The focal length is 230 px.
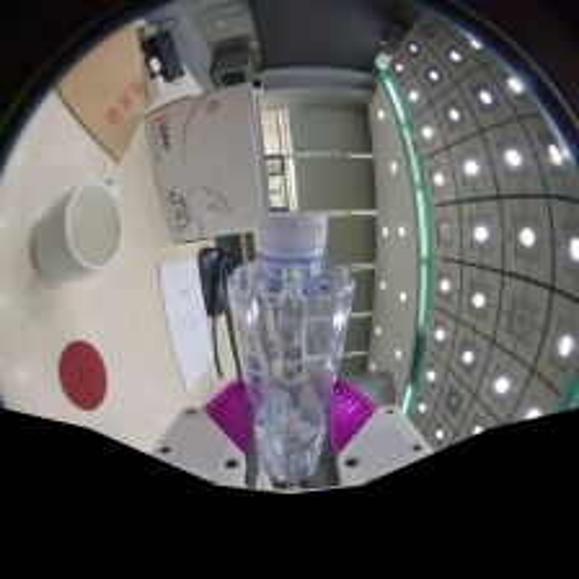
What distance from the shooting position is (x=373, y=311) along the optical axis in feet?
19.209

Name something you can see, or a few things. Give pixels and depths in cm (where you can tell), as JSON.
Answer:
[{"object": "brown envelope", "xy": [117, 104]}, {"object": "white cup", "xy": [78, 233]}, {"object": "pale table", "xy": [156, 363], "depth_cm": 35.2}, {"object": "clear plastic bottle", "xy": [290, 363]}]

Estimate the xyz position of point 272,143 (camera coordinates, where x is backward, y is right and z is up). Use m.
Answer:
(-4.276, -0.406, 3.227)

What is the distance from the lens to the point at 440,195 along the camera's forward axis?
234.2 cm

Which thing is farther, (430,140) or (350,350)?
(350,350)

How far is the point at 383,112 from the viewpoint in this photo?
303.9 centimetres

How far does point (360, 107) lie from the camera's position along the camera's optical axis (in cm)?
365.7

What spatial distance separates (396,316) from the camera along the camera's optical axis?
431.7cm

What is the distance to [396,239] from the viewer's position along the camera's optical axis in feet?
13.015

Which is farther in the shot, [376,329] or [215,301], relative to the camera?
[376,329]

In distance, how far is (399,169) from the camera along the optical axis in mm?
3265

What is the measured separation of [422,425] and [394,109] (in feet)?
18.304

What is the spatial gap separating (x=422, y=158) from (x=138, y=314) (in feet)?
12.130

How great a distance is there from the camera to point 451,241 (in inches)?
91.84

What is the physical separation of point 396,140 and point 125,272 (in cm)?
432.7

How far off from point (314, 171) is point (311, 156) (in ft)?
1.239

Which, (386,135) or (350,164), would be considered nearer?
(386,135)

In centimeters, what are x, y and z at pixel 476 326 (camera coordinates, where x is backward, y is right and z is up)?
(-185.7, 210.7, -43.8)
